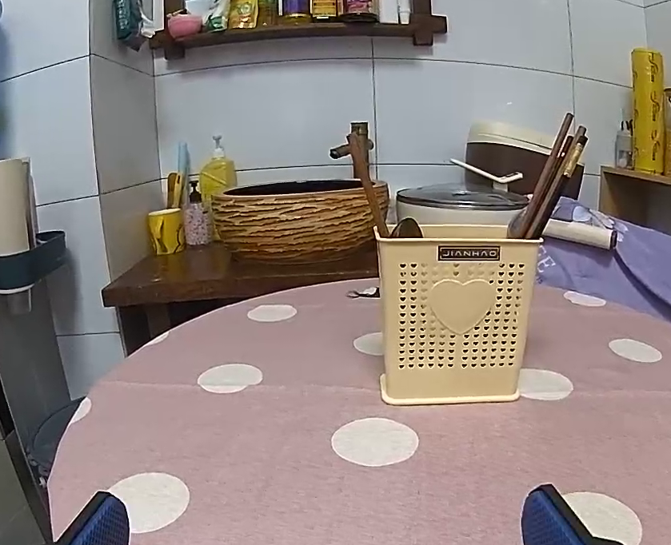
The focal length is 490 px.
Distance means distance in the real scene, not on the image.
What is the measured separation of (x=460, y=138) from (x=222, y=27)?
0.70m

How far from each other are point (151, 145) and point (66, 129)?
1.196 ft

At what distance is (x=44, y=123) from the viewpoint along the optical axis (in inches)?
34.22

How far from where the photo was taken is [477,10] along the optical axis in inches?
48.09

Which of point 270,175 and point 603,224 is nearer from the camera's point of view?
point 603,224

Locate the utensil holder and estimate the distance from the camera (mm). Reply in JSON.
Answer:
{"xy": [458, 316], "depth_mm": 413}

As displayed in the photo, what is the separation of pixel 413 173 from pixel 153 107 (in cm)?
74.1

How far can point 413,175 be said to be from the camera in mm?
1337

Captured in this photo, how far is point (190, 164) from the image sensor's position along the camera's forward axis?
130.2 centimetres

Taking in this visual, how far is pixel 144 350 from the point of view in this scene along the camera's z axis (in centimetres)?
58.6

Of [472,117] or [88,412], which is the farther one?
[472,117]

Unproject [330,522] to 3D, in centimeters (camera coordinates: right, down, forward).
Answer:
(-0.3, 16.2, 29.1)

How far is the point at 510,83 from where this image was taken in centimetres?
127.7

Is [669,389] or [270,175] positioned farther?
[270,175]

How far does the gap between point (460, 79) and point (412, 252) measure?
1063mm

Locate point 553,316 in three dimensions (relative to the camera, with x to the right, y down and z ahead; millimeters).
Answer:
(312, 54, 652)

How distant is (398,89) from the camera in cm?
127.8

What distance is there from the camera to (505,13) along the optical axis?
1223 mm
